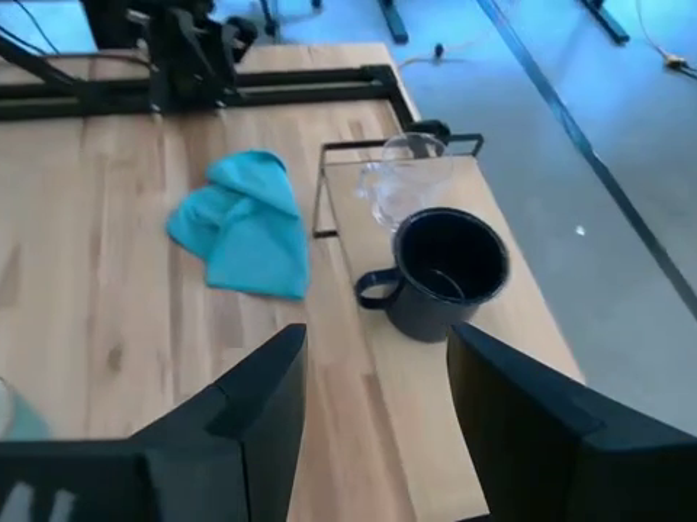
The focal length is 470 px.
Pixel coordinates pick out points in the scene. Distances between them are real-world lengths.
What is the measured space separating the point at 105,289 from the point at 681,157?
2.452 m

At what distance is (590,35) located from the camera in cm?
269.1

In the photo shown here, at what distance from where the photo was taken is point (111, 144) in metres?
0.754

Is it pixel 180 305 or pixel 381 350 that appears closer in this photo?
pixel 381 350

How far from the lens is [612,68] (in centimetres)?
251.2

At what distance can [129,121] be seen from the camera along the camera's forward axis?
0.789m

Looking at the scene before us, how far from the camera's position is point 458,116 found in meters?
2.172

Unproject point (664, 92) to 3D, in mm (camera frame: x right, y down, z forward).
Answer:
(1627, -872, 2438)

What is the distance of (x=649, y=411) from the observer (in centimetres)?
143.0

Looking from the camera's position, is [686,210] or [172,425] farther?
[686,210]

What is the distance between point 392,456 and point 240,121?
0.600 meters

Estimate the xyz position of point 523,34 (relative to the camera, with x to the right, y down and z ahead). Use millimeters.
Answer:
(975, -1268, 2631)

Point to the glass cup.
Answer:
[401,183]

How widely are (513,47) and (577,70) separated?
14.15 inches

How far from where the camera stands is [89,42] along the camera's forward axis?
0.968m

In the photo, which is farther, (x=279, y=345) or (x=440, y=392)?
(x=440, y=392)

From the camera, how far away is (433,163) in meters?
0.575

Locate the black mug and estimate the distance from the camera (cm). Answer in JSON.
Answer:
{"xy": [447, 268], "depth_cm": 47.0}

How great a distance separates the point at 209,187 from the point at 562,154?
1.820 metres
